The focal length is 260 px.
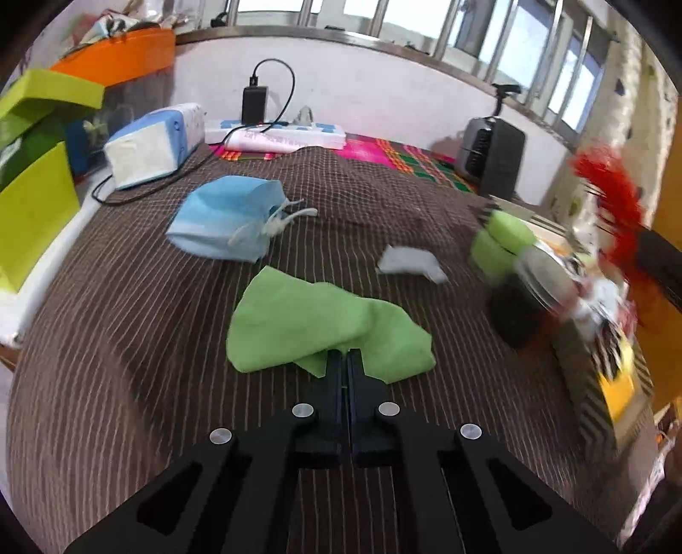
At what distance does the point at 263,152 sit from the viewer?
13.00 inches

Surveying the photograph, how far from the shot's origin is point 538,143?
480mm

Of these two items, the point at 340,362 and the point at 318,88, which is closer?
the point at 340,362

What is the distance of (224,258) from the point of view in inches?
6.95

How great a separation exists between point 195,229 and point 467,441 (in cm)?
18.5

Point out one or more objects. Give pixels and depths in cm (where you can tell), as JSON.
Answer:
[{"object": "brown striped bedspread", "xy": [127, 341], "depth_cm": 11.9}, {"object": "tissue pack", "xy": [154, 144], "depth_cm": 18.7}, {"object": "red tassel", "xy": [609, 200]}, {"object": "blue face mask", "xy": [225, 222], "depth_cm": 16.0}, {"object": "white scrap", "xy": [408, 260], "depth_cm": 19.4}, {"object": "crumpled green cloth", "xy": [315, 320], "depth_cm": 12.4}]

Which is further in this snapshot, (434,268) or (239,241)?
(434,268)

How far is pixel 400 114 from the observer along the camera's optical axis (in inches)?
17.75

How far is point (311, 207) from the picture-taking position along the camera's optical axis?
0.24 m

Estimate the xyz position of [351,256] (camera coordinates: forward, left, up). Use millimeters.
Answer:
(205, -8, 26)

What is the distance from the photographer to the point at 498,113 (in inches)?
16.72

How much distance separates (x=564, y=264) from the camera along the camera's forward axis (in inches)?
9.70

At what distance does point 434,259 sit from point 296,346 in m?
0.14

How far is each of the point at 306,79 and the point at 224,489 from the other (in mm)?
562

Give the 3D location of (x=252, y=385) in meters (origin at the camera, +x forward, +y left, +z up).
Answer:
(0.126, 0.046, -0.050)

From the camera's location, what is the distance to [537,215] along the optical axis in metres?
0.31

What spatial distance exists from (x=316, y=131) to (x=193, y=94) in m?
0.29

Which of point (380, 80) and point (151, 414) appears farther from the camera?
point (380, 80)
